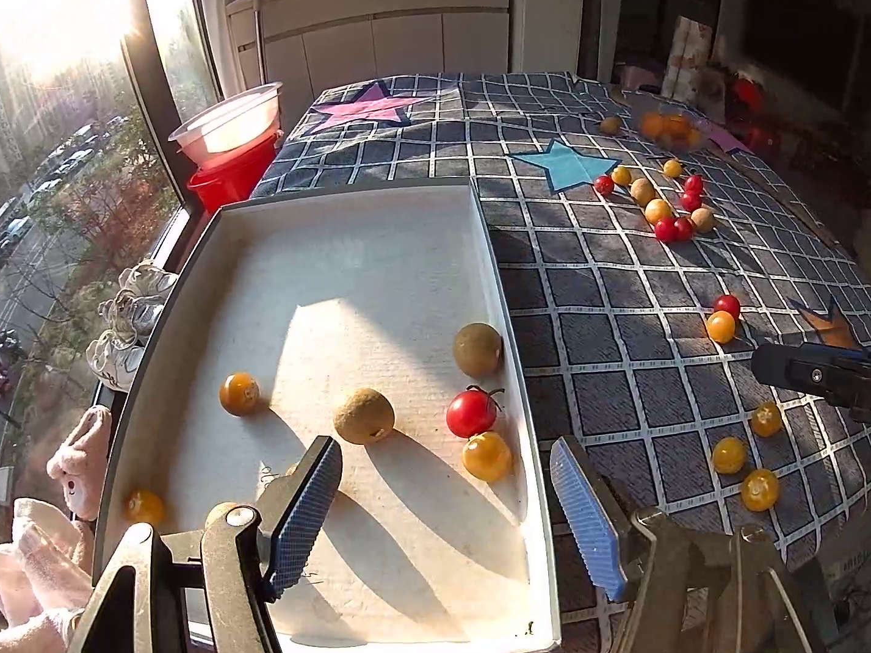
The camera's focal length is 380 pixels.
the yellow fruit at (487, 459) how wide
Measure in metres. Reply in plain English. The width of the yellow fruit at (487, 459) is 0.020 metres.
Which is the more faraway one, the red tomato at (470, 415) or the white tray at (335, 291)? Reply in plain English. When the red tomato at (470, 415) and the white tray at (335, 291) are compared by camera distance, the farther is the white tray.
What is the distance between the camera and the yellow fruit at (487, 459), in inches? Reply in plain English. The distance between the lens and the yellow fruit at (487, 459) is 6.0 inches.
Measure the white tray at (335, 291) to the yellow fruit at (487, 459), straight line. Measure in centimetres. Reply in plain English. A straight line from the white tray at (335, 291) to the yellow fruit at (487, 459) would be 14.8 centimetres long.
